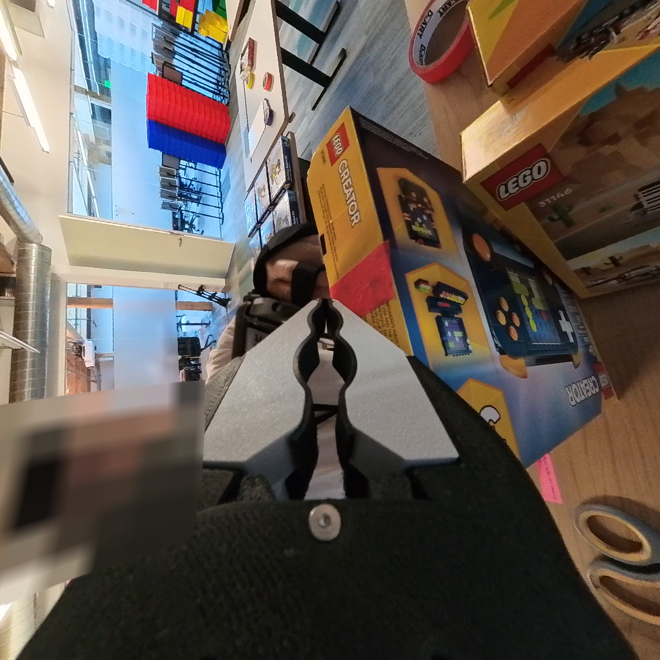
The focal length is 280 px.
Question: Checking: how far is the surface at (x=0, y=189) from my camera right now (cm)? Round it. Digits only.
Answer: 314

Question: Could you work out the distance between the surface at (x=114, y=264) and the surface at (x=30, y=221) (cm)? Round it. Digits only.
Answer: 105

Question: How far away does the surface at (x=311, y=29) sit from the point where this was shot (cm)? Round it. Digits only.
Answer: 256

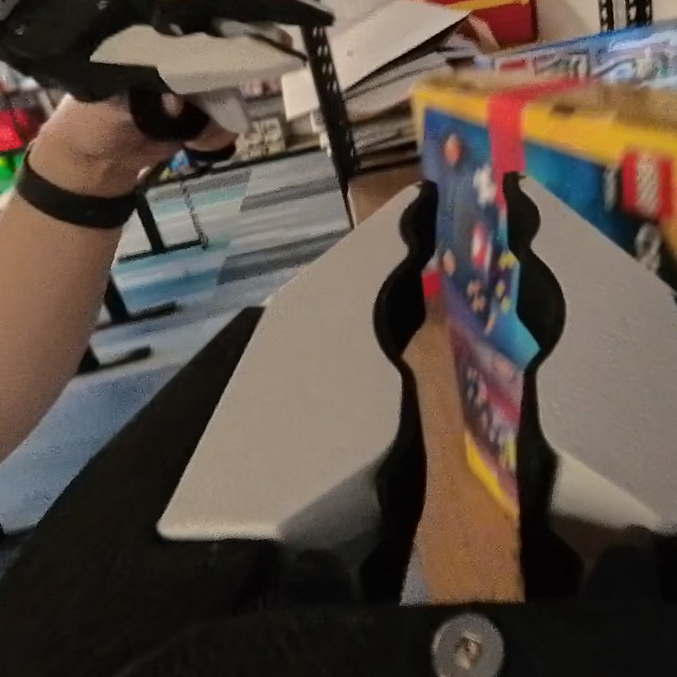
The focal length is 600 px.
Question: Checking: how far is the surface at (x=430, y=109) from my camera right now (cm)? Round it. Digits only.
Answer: 28

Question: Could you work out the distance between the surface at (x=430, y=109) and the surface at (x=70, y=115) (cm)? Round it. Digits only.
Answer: 20

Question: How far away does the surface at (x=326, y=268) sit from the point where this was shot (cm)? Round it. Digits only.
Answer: 11

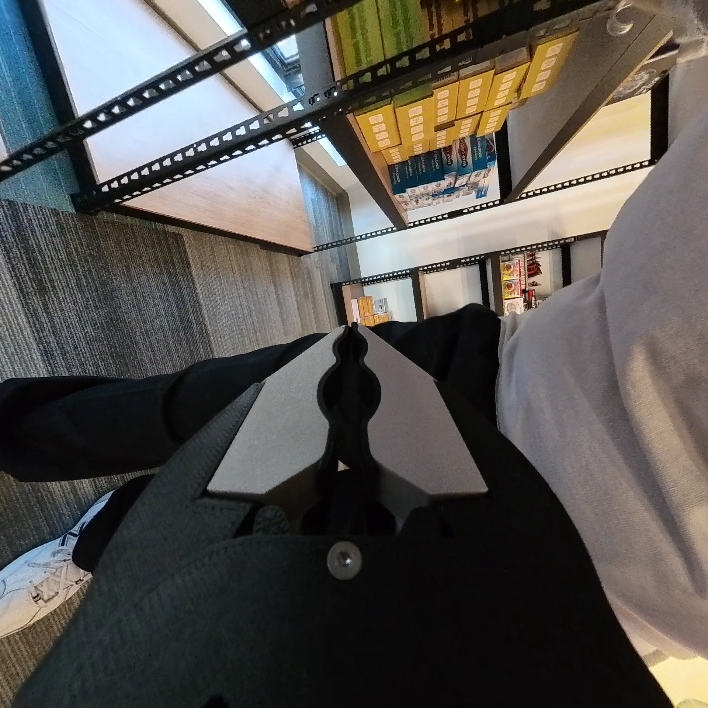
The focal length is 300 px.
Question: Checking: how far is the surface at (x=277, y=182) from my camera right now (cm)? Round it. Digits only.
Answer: 145

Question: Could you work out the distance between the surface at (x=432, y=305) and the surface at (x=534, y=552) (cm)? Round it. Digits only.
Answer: 277

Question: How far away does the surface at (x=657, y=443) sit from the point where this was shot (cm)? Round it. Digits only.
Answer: 14

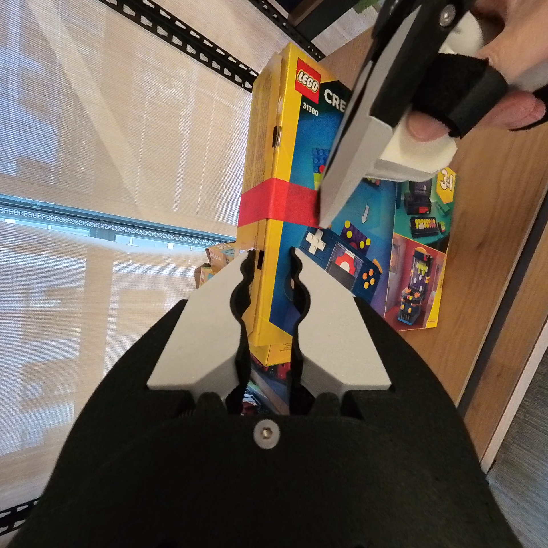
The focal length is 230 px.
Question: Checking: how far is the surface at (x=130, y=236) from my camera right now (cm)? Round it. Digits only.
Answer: 57

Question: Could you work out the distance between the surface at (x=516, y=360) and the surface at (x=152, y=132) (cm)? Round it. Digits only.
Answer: 106

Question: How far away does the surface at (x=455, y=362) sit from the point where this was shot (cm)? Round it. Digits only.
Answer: 27

